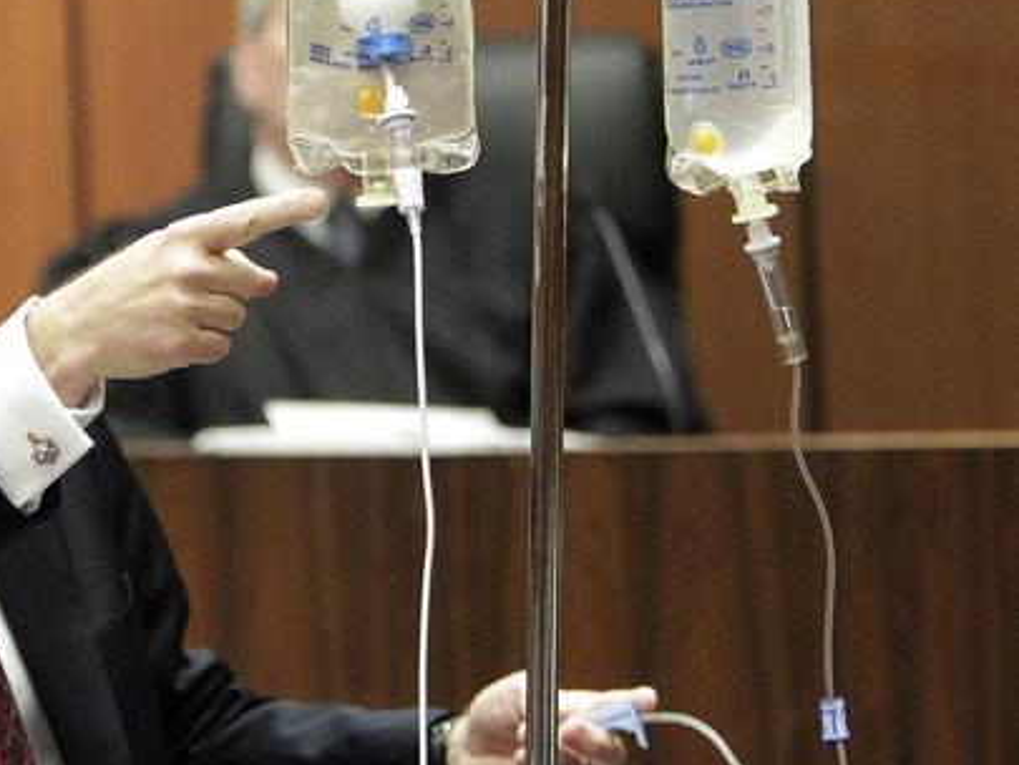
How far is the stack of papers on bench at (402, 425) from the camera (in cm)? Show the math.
Edge pixels: (190, 440), (598, 440)
Actual size ≈ 27.7 cm
Apparent size = 598 − 190 = 408 px
Focal length ≈ 8390 px
Depth = focal length × actual size / apparent size = 8390 × 27.7 / 408 = 569.6 cm
